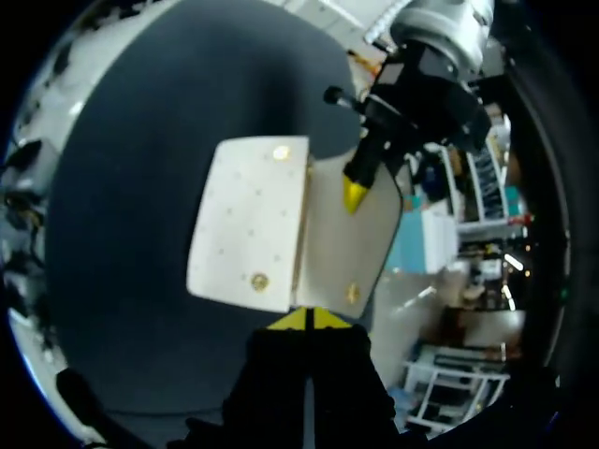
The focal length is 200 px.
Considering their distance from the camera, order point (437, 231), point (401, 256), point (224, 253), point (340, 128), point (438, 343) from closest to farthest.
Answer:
point (224, 253) → point (340, 128) → point (437, 231) → point (401, 256) → point (438, 343)

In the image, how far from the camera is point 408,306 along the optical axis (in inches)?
101.99

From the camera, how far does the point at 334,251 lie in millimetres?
215

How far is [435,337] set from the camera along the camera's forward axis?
3.197 metres

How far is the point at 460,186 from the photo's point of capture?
2221mm

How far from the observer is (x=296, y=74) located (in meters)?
0.391

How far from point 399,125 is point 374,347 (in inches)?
95.25

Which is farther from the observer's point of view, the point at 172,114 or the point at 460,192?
the point at 460,192

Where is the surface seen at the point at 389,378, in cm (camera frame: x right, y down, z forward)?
(122.5, 221.8, 225.7)

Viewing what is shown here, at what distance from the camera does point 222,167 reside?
23.0cm

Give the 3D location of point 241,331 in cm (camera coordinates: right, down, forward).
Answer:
(-10.5, 15.2, 26.7)

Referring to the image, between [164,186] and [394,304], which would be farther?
[394,304]

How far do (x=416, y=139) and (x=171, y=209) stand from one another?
0.296 meters

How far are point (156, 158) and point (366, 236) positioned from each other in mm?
289

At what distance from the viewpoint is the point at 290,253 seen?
0.637ft

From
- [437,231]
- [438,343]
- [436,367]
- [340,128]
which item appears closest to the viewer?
[340,128]

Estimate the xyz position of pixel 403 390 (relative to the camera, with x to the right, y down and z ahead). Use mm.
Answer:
(1510, 2522, 2167)

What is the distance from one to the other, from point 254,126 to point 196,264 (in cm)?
25.4

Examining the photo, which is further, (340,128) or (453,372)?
(453,372)

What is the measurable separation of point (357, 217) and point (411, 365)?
141.60 inches

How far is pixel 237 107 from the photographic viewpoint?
0.290 metres

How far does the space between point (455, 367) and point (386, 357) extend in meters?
1.384

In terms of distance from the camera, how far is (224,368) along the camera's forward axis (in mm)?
238
